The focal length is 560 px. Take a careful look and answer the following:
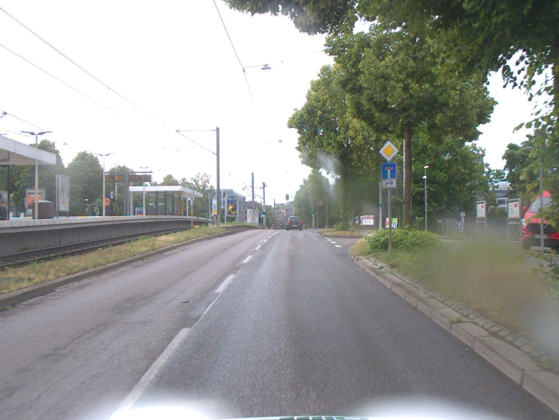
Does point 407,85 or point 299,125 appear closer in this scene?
point 407,85

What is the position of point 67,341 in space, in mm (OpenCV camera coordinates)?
(-2449, 1444, 6612)

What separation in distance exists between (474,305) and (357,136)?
29.3 m

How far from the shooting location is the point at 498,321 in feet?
21.8

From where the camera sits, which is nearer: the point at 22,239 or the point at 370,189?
the point at 22,239

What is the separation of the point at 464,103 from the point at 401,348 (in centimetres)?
1020

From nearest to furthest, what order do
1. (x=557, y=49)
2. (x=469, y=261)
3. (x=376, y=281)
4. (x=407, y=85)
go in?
(x=557, y=49), (x=376, y=281), (x=469, y=261), (x=407, y=85)

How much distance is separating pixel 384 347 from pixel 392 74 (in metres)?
11.0

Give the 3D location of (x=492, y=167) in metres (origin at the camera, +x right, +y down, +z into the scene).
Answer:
(24.88, -4.69, 65.35)

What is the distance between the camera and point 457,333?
22.8ft

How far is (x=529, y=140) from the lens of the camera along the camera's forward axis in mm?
64189

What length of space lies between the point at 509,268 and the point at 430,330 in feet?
19.5

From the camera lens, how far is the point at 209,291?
34.4 ft

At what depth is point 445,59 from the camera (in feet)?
28.6

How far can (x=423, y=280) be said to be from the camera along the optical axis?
10564mm

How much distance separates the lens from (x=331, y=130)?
38.1 meters

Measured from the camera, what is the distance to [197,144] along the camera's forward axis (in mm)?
42410

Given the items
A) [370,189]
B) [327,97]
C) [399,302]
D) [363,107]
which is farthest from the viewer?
[370,189]

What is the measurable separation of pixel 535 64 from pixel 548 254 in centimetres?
258

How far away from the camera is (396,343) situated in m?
6.55

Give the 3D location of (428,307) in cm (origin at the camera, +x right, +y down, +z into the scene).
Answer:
(225, 139, 845)

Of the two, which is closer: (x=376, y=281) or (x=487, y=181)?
(x=376, y=281)

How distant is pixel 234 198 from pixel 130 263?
1485 inches
